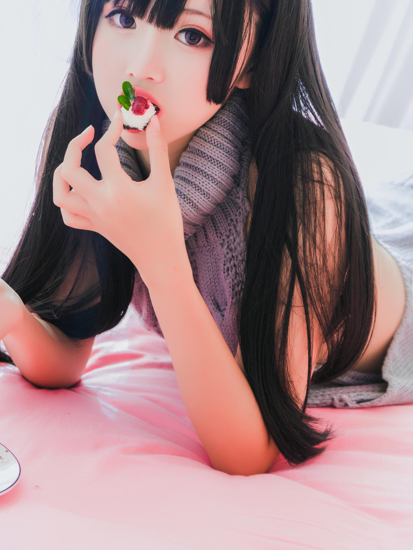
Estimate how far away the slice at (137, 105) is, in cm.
141.5
